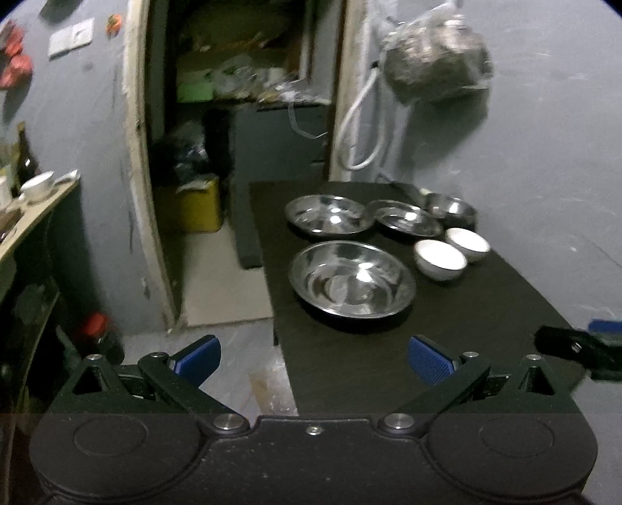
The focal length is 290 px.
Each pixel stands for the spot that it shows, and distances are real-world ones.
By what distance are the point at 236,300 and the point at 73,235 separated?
84.3 cm

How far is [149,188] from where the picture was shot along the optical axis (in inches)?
34.73

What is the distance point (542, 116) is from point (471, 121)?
20.5cm

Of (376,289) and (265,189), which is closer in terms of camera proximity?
(376,289)

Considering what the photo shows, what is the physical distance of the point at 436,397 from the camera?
0.217 ft

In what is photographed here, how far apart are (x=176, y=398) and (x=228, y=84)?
2096 millimetres

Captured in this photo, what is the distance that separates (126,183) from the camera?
0.790m

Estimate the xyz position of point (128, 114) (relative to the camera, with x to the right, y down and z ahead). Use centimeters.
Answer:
(-57.9, -47.2, 67.1)

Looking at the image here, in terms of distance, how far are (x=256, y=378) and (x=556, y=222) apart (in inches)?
31.53

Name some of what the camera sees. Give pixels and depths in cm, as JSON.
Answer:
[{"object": "large steel plate", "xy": [352, 282], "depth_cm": 38.4}]

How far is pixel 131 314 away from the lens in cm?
107.3

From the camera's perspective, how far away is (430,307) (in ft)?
1.225

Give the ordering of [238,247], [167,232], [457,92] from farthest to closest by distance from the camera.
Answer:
[167,232]
[238,247]
[457,92]

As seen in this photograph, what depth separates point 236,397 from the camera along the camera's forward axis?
0.971m

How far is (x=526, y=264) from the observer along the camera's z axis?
473 millimetres

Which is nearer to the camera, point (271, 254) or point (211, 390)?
point (271, 254)

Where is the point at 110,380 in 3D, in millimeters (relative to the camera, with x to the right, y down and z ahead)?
(-61, 34, 66)

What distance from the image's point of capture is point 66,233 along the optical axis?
0.772 metres
